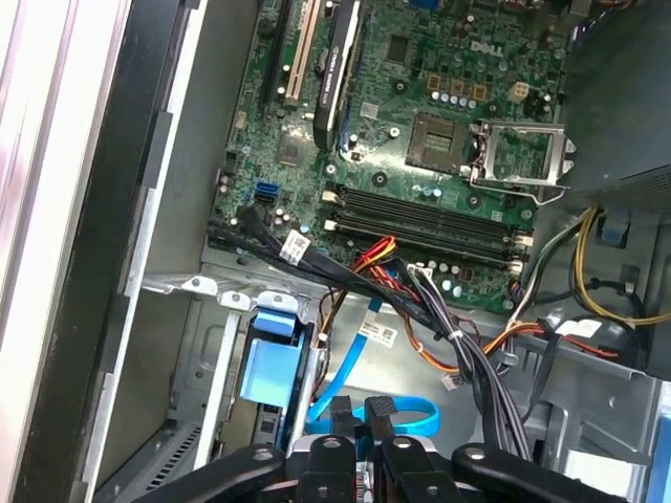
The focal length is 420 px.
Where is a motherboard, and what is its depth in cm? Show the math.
Location: (375, 104)
Edges: (241, 86), (565, 169)
Span in pixels = sqrt((565 - 241)^2 + (169 - 86)^2) = 334 px
Real span ≈ 24.9 cm
Distance from the camera = focal length * real span / span in pixels = 420 * 24.9 / 334 = 31.3 cm
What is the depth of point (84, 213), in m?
0.16
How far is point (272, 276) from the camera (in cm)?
32.5
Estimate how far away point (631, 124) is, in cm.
24.5
